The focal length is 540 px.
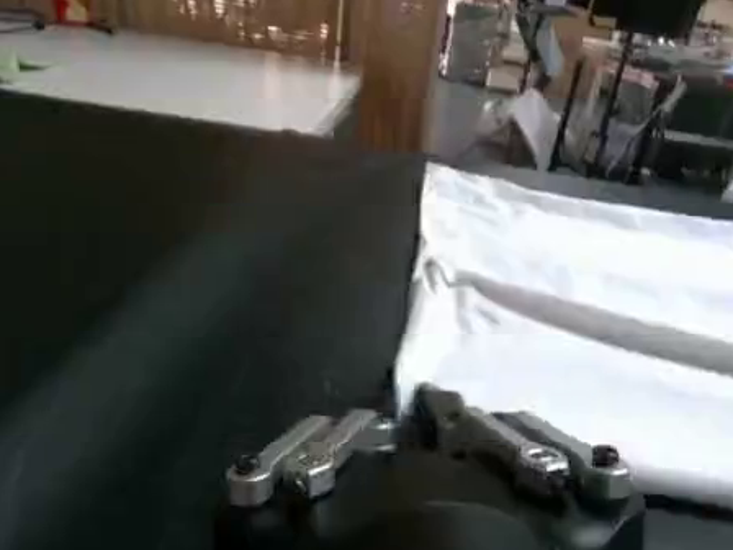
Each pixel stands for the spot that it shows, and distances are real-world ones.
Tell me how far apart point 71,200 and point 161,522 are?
0.271 m

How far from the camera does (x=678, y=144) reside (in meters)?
3.703

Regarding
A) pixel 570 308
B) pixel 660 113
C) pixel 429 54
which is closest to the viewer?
pixel 570 308

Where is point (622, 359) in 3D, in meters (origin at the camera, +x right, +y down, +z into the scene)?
(0.126, 0.042, 0.261)

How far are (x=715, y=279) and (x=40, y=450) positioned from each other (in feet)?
1.303

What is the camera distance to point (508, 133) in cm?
366.6

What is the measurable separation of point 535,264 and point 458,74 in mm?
6462

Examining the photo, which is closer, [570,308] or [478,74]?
[570,308]

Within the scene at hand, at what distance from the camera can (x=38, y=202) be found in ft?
1.189

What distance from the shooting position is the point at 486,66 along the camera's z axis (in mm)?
5995

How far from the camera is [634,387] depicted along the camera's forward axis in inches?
9.50

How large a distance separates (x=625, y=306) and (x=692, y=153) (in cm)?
410.0

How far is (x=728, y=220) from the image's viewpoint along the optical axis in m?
0.486

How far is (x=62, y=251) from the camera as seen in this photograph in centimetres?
31.1

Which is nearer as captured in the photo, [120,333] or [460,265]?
[120,333]

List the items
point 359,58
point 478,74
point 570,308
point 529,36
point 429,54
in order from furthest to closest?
point 478,74 → point 529,36 → point 359,58 → point 429,54 → point 570,308

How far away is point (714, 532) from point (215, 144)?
1.523ft

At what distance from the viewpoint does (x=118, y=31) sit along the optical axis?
106.6 centimetres

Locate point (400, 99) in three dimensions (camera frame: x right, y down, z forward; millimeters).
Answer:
(64, -329, 1006)

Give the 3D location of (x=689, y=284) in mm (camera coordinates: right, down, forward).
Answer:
(213, 6, 348)

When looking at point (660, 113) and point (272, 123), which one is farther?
point (660, 113)

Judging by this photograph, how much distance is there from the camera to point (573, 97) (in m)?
3.051

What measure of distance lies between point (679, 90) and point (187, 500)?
89.79 inches
